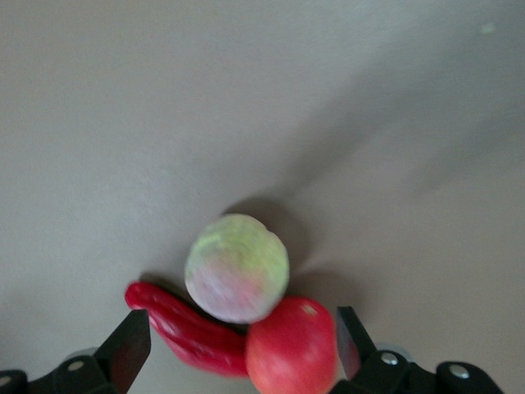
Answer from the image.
<question>up or down in the cam view to aim at the red fruit at (290, 345)</question>
<answer>down</answer>
<question>How far should the hand move laterally to line up with the pink-and-yellow-green fruit at (238, 267) (cm)? Leave out the unit. Positive means right.</question>
<answer>-0.6</answer>
<question>Based on the wrist camera, what up or down move of the end effector aligns it with the pink-and-yellow-green fruit at (238, 267) (cm)? Leave out the unit. Count up as positive.</question>
<answer>+0.8</answer>
<question>How far ahead along the tool axis is the red fruit at (290, 345) from the TCP (cm)? Leave out the unit.</question>
<answer>5.4</answer>
<question>Operator question: is the red fruit at (290, 345) to the gripper's left in this view?</question>
<answer>No.</answer>
